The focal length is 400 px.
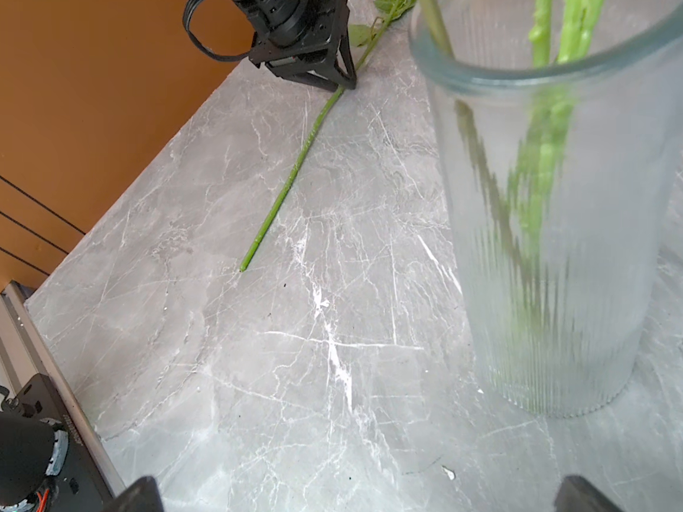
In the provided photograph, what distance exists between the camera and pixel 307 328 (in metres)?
0.320

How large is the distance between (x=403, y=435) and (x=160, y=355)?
244 millimetres

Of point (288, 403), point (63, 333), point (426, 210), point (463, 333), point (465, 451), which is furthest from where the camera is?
point (63, 333)

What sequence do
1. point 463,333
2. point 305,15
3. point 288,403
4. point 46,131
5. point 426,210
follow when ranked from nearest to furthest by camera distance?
1. point 463,333
2. point 288,403
3. point 426,210
4. point 305,15
5. point 46,131

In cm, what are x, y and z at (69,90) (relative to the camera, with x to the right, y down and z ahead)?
(-35.9, -20.5, 55.3)

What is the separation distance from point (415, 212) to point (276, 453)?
0.669 feet

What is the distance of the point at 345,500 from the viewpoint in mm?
241

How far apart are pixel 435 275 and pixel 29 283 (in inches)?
23.45

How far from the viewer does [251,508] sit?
0.866ft

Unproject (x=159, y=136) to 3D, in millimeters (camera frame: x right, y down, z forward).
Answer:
(-285, -175, 649)

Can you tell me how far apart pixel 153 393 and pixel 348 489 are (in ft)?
0.669

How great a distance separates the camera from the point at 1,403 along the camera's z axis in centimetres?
43.6

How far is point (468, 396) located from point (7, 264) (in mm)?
631

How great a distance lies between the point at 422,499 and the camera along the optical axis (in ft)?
0.735

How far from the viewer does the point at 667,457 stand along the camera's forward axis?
7.37 inches

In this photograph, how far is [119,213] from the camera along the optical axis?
21.50 inches

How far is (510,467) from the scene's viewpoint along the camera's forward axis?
21.3cm

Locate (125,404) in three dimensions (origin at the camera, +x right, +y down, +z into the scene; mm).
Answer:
(-192, 125, 362)

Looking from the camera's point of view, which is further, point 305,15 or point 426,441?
point 305,15

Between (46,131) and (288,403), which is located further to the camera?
(46,131)

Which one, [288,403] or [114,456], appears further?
[114,456]

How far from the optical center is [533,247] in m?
0.125

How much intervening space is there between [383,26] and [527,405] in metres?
0.450
